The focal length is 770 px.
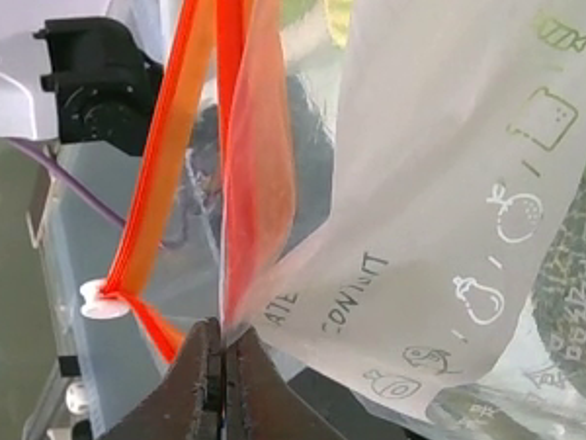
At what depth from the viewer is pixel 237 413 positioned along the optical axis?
10.0 centimetres

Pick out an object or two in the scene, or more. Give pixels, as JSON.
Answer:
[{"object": "zipper", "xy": [192, 83]}]

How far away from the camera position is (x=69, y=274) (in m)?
0.925

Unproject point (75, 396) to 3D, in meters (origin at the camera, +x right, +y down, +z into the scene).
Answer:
(-0.249, 0.199, 0.861)

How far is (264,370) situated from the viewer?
0.114 meters

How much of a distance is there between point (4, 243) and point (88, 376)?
69.5cm

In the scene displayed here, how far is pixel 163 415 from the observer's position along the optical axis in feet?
0.314

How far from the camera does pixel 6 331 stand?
1502 millimetres

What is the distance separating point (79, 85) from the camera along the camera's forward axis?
513mm

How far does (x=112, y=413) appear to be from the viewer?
0.790 m

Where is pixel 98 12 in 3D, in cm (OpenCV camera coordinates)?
(-22.4, -23.9, 87.9)

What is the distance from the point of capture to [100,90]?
521 mm

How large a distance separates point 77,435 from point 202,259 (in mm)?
364
